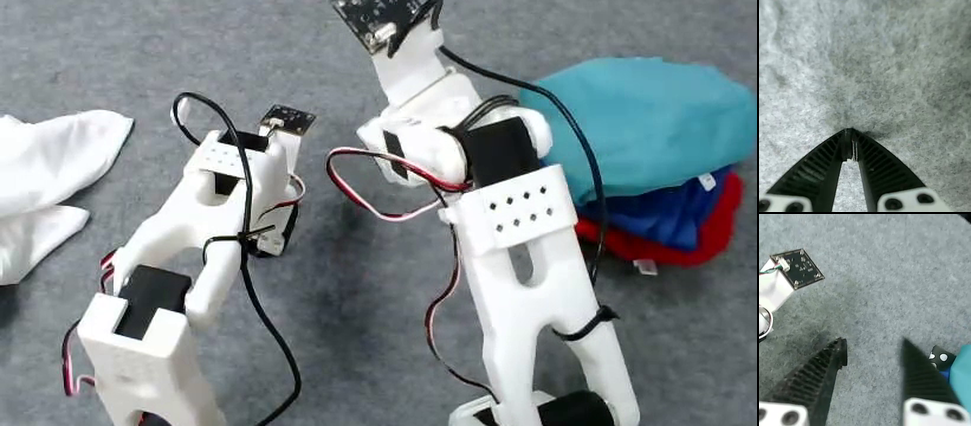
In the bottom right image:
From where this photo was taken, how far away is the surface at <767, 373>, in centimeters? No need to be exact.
26 cm
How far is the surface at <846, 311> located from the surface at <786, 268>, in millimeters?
129 mm
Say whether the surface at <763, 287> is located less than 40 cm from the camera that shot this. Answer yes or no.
Yes
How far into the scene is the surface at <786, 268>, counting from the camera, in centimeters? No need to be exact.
18 cm
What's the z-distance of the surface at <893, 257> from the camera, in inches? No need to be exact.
13 in
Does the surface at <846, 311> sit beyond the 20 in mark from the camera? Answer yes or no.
No
